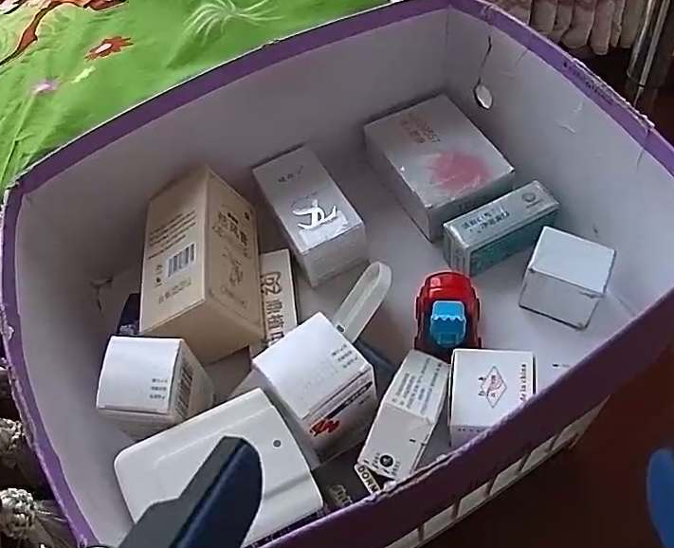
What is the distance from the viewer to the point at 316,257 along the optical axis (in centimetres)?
34.0

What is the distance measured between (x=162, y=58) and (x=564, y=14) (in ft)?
3.174

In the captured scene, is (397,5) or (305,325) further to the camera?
(397,5)

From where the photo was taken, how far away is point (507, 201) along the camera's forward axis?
1.117ft

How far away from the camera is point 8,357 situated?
8.93 inches

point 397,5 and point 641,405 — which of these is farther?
point 641,405

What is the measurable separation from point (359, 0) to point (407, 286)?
191mm

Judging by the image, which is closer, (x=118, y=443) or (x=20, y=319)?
(x=20, y=319)

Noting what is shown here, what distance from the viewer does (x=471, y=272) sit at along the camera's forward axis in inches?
13.54

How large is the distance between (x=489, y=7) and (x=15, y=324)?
1.031 ft

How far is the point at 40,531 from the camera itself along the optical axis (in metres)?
0.183

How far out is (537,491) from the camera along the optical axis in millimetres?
757

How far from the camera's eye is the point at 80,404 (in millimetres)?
266

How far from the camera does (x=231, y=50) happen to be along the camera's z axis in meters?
0.338

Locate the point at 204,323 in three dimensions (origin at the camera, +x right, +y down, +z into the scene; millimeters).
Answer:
(-70, 25, 301)

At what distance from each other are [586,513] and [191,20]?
2.527 ft

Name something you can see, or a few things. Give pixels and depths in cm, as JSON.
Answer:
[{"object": "tan barcode carton", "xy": [195, 264], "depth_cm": 30.3}]

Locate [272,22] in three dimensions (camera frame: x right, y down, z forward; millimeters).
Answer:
(-48, -164, 359)
